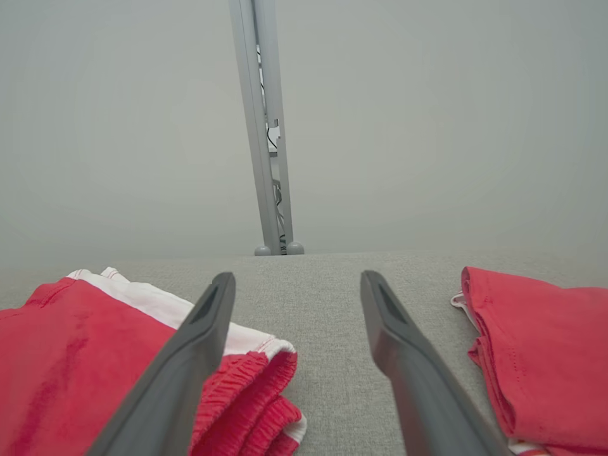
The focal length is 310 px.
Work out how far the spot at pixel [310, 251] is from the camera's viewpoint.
From where the picture was taken, the spot at pixel [310, 251] is about 72.0 cm away.
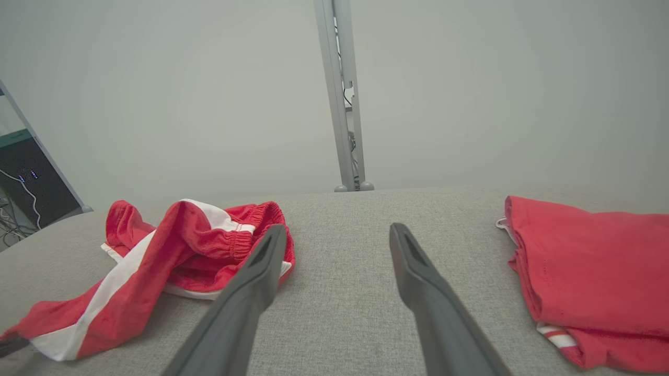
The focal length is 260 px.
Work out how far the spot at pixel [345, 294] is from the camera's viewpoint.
From where the picture was taken, the spot at pixel [345, 294] is about 23.9 cm away.
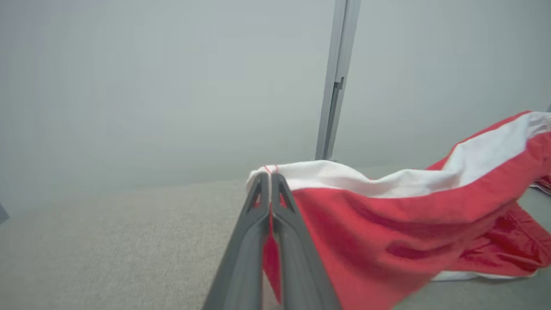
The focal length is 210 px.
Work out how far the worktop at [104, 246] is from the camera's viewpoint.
From where the picture was taken, the worktop at [104, 246] is about 23.4 cm away.
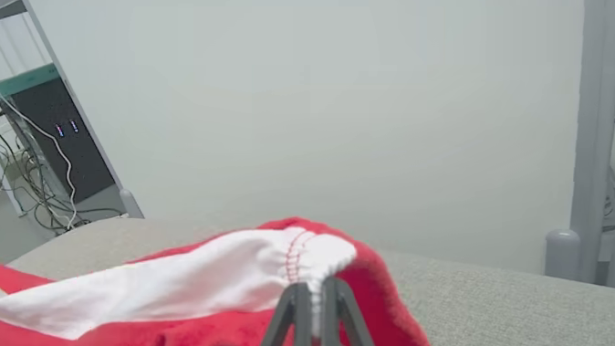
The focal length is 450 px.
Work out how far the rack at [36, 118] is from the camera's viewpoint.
From where the picture was taken, the rack at [36, 118] is about 167.8 cm away.
